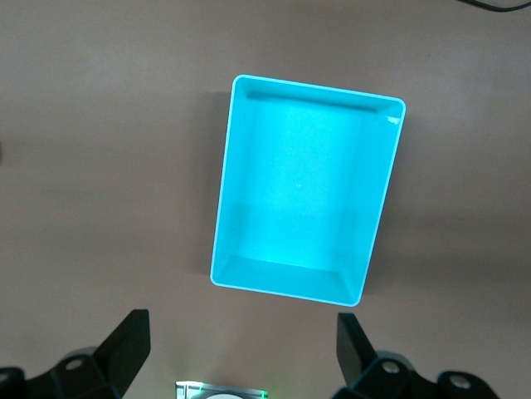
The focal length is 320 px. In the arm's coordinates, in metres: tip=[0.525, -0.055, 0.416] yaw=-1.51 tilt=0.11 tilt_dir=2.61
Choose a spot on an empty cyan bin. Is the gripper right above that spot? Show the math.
Empty cyan bin: at (226, 191)
Where the gripper would land: (273, 186)
Gap right in the picture ≈ -0.071 m
Gap up in the picture ≈ 0.003 m
Picture right, in the arm's axes = (cos(yaw), sin(yaw)) = (cos(-1.51), sin(-1.51)) = (0.061, -0.998)
Picture up, in the arm's axes = (-sin(yaw), cos(yaw)) = (0.998, 0.061)
Move = gap right * picture right + gap up * picture up = -0.071 * (0.061, -0.998) + 0.003 * (0.998, 0.061) = (-0.001, 0.071) m
Goal = tip + move = (0.525, -0.055) + (-0.001, 0.071) = (0.524, 0.016) m
Distance to move = sqrt((-0.001)^2 + 0.071^2) = 0.071 m
Lined up (within 0.02 m)? 0.071 >= 0.02, so no
